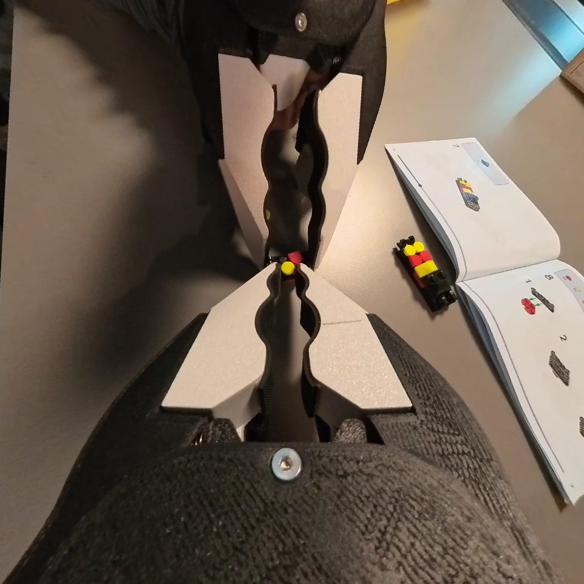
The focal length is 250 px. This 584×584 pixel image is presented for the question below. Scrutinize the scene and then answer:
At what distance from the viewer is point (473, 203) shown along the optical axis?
20.4 cm

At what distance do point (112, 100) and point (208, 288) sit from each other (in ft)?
0.548

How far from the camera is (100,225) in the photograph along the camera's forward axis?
0.501 ft

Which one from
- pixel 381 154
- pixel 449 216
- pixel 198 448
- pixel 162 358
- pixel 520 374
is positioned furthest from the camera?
pixel 381 154

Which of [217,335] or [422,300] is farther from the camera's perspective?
[422,300]

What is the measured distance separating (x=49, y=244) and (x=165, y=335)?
0.285 feet

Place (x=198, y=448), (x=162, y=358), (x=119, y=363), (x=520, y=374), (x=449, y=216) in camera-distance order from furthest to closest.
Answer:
1. (x=449, y=216)
2. (x=520, y=374)
3. (x=119, y=363)
4. (x=162, y=358)
5. (x=198, y=448)

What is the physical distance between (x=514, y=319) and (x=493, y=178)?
13.1cm

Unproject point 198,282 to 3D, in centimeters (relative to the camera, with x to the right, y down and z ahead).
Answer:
(-5.7, -0.6, 15.2)

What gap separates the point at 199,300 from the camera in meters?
0.149

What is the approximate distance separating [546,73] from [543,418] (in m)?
0.416

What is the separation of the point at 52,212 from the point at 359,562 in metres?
0.210

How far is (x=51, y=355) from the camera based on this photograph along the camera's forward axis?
126mm

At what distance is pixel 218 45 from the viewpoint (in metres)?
0.106

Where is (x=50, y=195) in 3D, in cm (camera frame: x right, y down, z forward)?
(-15.0, -6.0, 15.3)

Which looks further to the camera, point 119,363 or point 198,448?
point 119,363

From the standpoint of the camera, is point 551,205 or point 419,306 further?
point 551,205

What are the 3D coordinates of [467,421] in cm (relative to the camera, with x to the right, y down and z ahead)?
(4.2, 3.1, 6.2)

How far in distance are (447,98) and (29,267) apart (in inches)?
14.88

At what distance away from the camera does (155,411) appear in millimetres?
64

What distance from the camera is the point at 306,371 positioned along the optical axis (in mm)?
75

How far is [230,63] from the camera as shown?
109 mm

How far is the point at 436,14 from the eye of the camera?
12.49 inches
